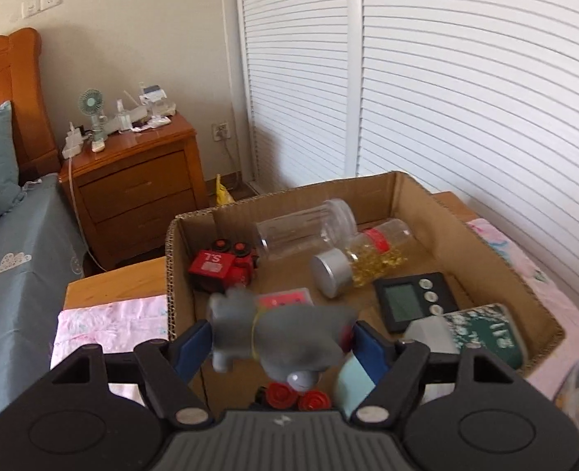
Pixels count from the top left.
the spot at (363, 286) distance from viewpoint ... 26.6 cm
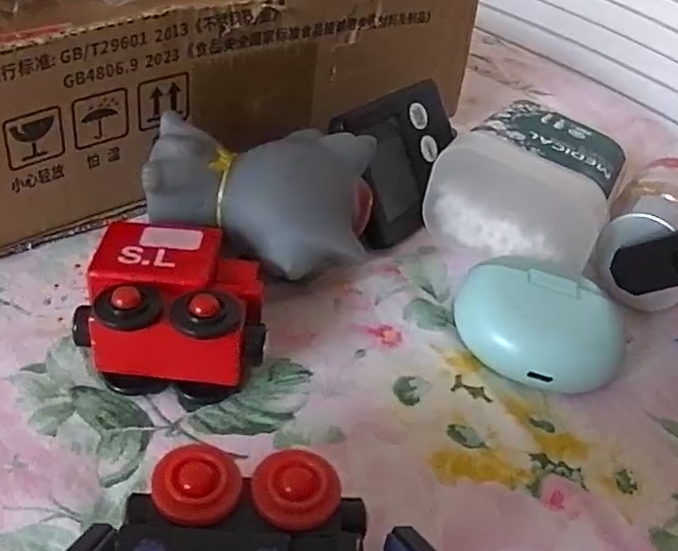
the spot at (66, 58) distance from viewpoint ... 20.2 cm
